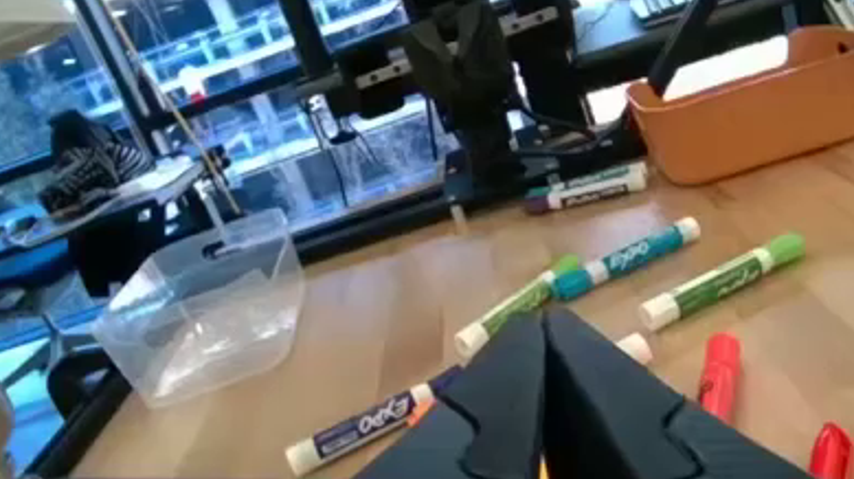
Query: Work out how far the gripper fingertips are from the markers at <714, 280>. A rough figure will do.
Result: 0.36 metres
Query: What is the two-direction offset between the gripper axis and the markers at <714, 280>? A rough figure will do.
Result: 0.14 metres right; 0.13 metres down
